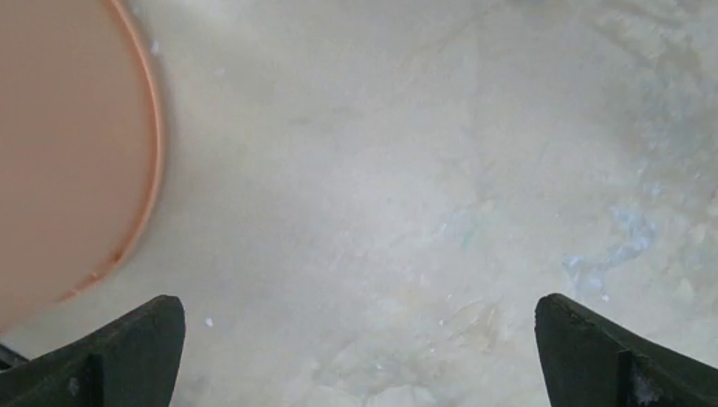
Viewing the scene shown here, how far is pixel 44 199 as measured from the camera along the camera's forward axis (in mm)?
356

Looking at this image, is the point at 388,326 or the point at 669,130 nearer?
the point at 669,130

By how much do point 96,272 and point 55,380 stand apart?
30.3 centimetres

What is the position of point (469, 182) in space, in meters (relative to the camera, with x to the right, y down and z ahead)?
(0.061, -0.011, 0.328)

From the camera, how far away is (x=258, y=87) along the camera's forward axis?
1.077 feet

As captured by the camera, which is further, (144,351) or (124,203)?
(124,203)

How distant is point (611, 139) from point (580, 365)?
0.739ft

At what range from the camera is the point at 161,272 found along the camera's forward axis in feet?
1.199

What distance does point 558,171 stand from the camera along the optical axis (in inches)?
12.63

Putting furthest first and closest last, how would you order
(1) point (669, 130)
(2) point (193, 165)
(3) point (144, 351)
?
1. (2) point (193, 165)
2. (1) point (669, 130)
3. (3) point (144, 351)

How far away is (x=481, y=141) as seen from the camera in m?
0.322

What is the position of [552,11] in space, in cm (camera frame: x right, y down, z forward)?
(9.7, -9.5, 30.0)

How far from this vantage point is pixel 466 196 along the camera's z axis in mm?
330

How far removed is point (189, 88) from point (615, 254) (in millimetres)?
255

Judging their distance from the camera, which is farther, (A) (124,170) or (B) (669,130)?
(A) (124,170)

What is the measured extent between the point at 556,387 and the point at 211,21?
266mm

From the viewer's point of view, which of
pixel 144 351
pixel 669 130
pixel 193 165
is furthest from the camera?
pixel 193 165

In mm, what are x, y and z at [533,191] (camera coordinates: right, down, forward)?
(96, -6, 325)

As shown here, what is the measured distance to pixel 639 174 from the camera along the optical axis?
31.6cm

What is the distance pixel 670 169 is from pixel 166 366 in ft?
0.923

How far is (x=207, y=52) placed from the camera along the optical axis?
32.7 cm

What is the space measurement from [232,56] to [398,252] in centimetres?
14.2

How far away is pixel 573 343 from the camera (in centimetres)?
12.2
